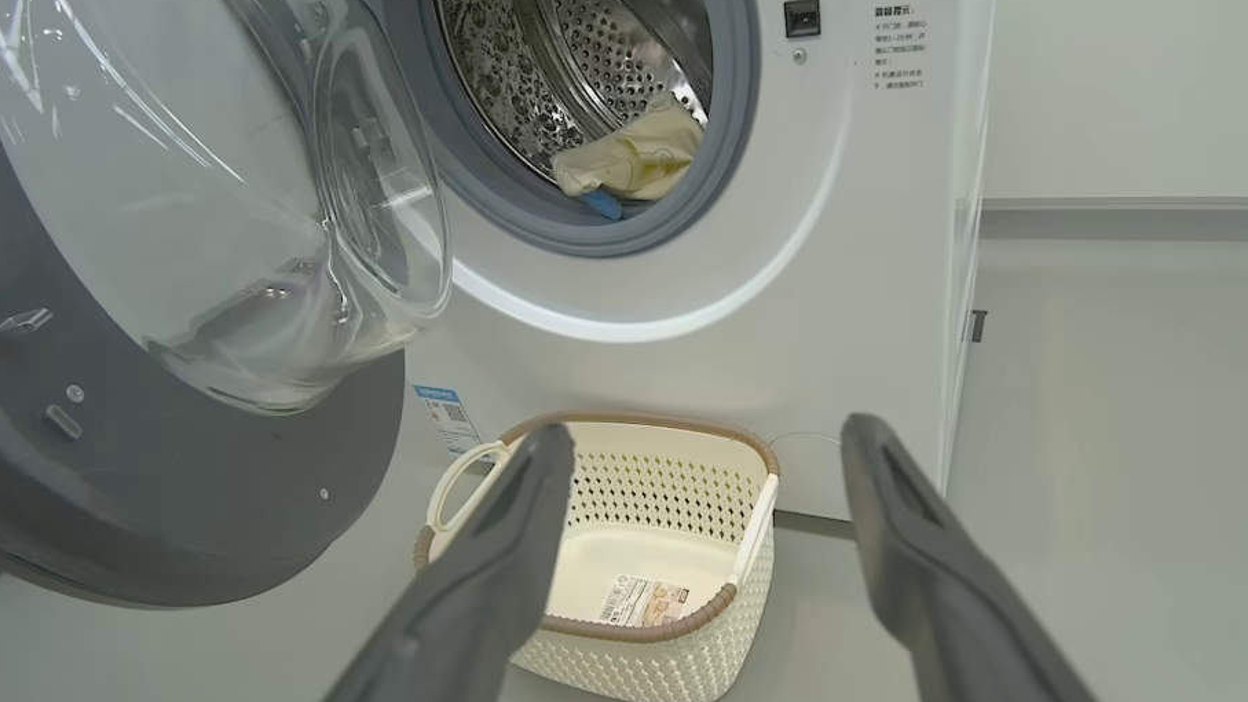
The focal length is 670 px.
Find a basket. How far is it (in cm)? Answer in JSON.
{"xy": [640, 644], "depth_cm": 43.0}
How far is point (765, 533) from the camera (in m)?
0.498
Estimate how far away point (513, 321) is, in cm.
62.0
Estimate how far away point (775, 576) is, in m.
0.609
